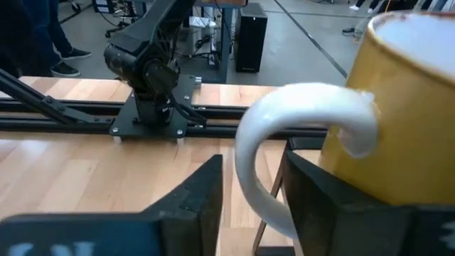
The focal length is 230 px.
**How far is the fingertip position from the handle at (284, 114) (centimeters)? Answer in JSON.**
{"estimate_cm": 4.6}

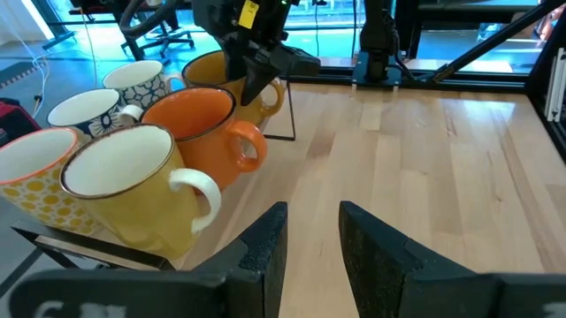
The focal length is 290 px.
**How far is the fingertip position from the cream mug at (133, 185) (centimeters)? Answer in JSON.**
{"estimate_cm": 15.8}

